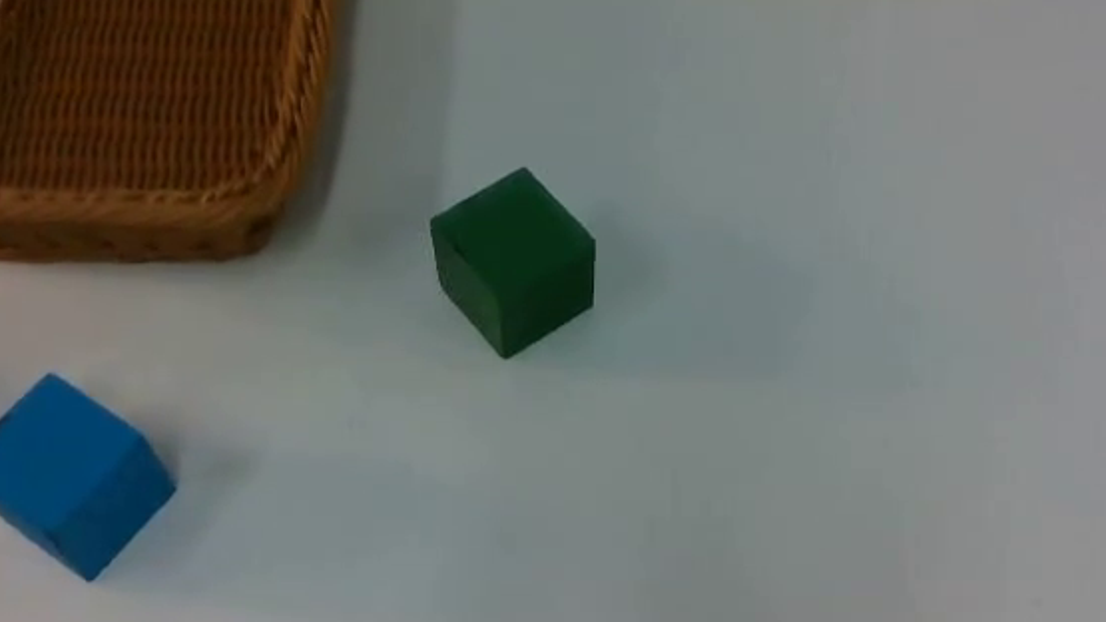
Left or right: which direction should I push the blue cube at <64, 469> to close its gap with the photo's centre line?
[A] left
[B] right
B
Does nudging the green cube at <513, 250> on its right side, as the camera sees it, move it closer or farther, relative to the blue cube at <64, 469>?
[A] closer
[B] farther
A
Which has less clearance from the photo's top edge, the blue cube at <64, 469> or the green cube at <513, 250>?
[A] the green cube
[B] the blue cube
A
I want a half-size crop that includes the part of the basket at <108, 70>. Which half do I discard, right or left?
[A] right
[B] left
A
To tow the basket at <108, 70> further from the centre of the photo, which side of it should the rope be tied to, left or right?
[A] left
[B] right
A
